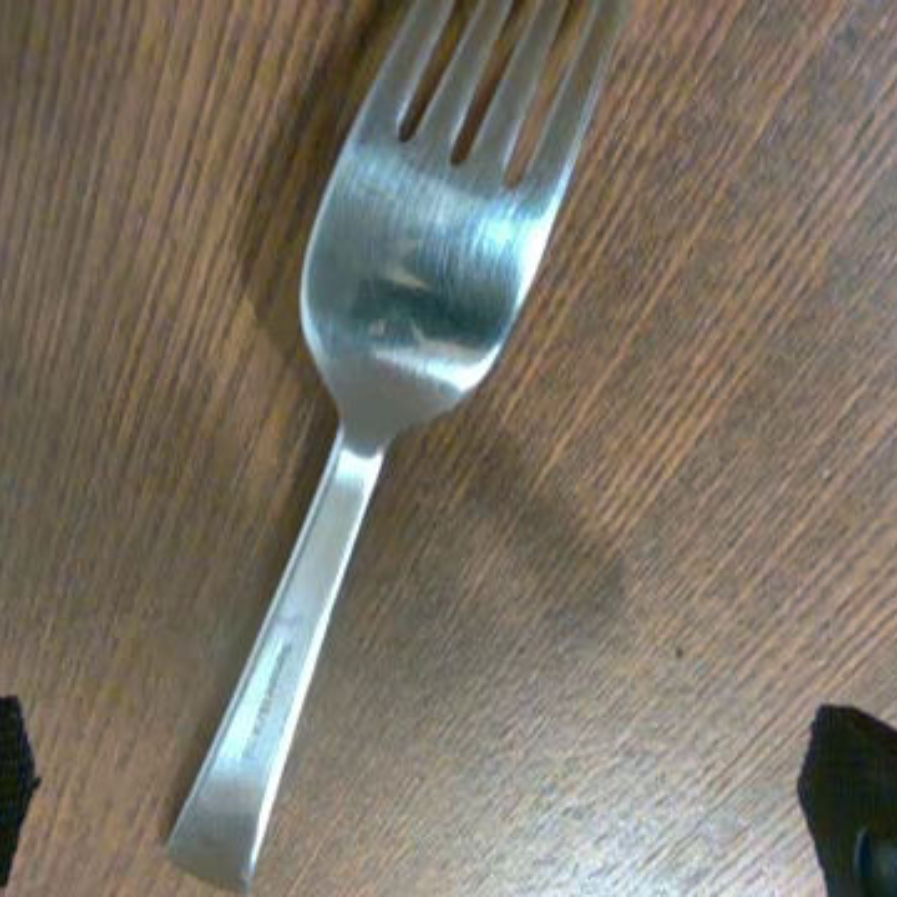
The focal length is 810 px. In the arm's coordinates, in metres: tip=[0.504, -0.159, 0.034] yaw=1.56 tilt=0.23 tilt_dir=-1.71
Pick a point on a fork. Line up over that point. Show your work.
Fork: at (429, 235)
Going straight down, the gripper lands at: (464, 574)
Offset right in the image ≈ -0.004 m
Offset up in the image ≈ 0.054 m
Image right, in the arm's axes = (cos(yaw), sin(yaw)) = (cos(1.56), sin(1.56)) = (0.011, 1.000)
Image up, in the arm's axes = (-sin(yaw), cos(yaw)) = (-1.000, 0.011)
Move = offset right * image right + offset up * image up = -0.004 * (0.011, 1.000) + 0.054 * (-1.000, 0.011) = (-0.054, -0.003) m
Target = tip + move = (0.504, -0.159) + (-0.054, -0.003) = (0.450, -0.162) m
Distance to move = sqrt((-0.054)^2 + (-0.003)^2) = 0.054 m
Already lined up (within 0.02 m)? 0.054 >= 0.02, so no
